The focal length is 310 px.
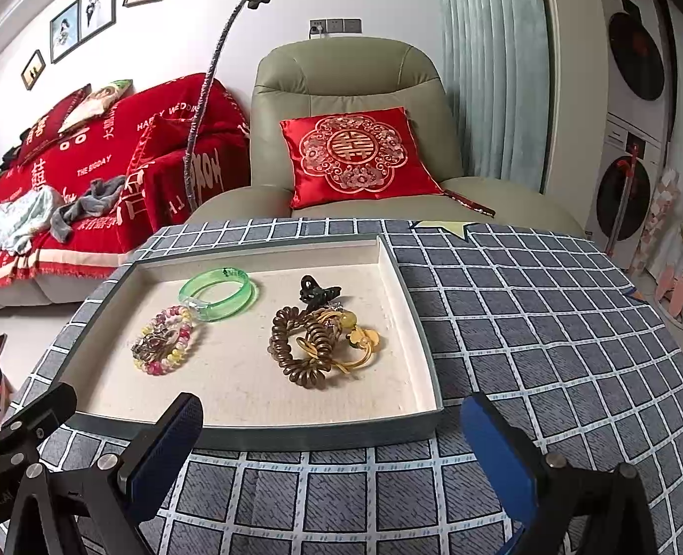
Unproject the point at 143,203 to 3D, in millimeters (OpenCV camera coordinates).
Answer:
(-575, -233, 745)

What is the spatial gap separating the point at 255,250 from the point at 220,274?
0.149ft

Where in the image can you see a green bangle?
[218, 295]

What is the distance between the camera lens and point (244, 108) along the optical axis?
1403mm

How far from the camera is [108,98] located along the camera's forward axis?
110.5 cm

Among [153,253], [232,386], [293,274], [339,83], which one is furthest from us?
[339,83]

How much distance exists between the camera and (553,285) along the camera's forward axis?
0.296 metres

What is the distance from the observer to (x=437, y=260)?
1.122 ft

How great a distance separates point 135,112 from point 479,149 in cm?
162.5

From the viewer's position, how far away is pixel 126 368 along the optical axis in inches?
8.27

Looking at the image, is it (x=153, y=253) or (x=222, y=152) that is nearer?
(x=153, y=253)

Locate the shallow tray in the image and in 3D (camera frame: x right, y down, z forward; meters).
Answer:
[329, 439], at (-0.006, 0.089, 0.152)

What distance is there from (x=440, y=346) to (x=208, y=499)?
199 millimetres

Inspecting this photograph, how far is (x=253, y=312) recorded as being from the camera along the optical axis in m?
0.267

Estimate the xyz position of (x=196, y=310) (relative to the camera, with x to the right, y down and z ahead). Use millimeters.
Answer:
(-131, 28, 254)

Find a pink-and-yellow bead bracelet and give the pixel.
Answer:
(163,347)

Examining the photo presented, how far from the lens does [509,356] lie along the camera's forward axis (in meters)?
0.216

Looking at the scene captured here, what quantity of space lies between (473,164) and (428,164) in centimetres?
27.0

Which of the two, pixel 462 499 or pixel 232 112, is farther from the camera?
pixel 232 112

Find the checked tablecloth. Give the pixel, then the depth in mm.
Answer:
[538, 327], 241 mm

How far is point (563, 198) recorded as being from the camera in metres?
0.854
